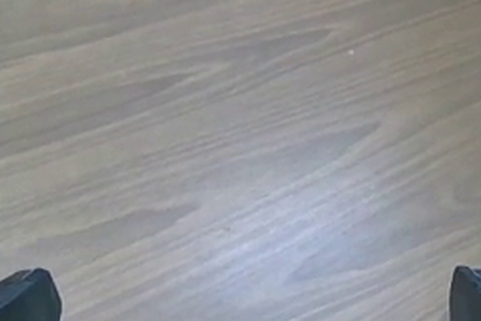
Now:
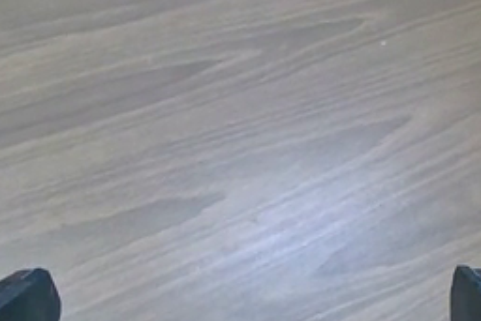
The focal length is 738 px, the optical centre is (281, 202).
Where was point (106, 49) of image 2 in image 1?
[78, 66]
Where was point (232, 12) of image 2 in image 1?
[201, 26]
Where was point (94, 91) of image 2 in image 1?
[68, 107]
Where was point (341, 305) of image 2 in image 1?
[315, 309]
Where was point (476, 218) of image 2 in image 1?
[446, 220]
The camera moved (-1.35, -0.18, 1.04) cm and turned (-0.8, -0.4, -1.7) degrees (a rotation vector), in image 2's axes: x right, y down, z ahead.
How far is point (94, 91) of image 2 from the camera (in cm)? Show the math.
Same point in image 1: (68, 107)
Lens distortion: small
With the camera's turn undone = (68, 107) rotated by (0.8, 0.4, 1.7) degrees = (76, 90)
Shift in x = 76 − 94 = -18 px
Pixels from centre = 76 − 281 = -205 px
Depth = (focal length × move right − pixels from centre × move ahead) / shift = (738 × (-1.35) − (-205) × 1.04) / (-18) = (-996.3 − (-213.2)) / (-18) = -783.1 / (-18) = 43.5 cm
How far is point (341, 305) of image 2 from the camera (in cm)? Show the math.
Same point in image 1: (315, 309)
Lens distortion: small
With the camera's turn undone = (315, 309) rotated by (0.8, 0.4, 1.7) degrees = (317, 300)
Shift in x = 317 − 341 = -24 px
Pixels from centre = 317 − 281 = 36 px
Depth = (focal length × move right − pixels from centre × move ahead) / shift = (738 × (-1.35) − 36 × 1.04) / (-24) = (-996.3 − 37.44) / (-24) = -1033.74 / (-24) = 43.1 cm
